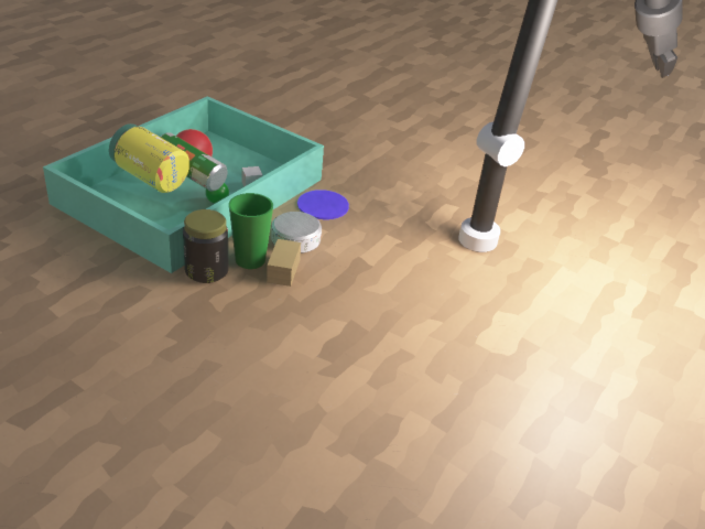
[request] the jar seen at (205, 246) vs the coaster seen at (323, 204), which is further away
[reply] The coaster
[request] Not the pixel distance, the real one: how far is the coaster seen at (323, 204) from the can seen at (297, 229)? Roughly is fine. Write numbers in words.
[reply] Fourteen centimetres
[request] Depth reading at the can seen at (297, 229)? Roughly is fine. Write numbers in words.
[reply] One hundred thirty centimetres
